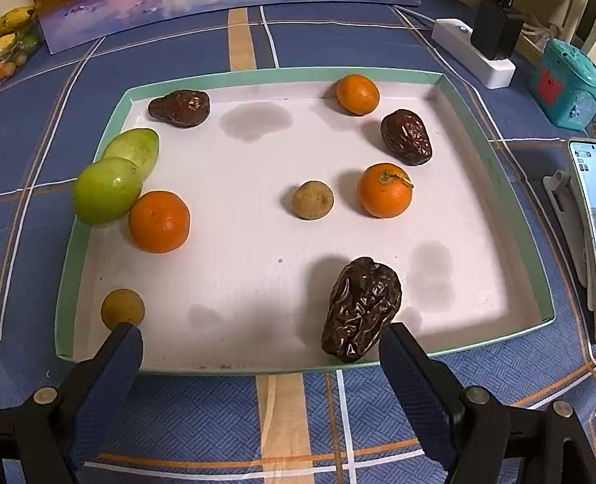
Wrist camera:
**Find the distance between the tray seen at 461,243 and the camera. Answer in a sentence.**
It's roughly 21.2 centimeters from the lens.

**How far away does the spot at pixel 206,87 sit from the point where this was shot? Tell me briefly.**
26.0 centimeters.

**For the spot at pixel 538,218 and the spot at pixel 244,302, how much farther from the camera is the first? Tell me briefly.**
Something like 3.6 centimeters.

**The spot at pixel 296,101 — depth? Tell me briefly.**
About 27.6 centimeters.

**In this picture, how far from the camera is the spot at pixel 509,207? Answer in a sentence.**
That's 20.4 centimeters.

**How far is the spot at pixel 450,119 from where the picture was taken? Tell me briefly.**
Estimated at 26.4 centimeters.

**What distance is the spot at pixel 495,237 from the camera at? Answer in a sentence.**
I'd say 21.5 centimeters.

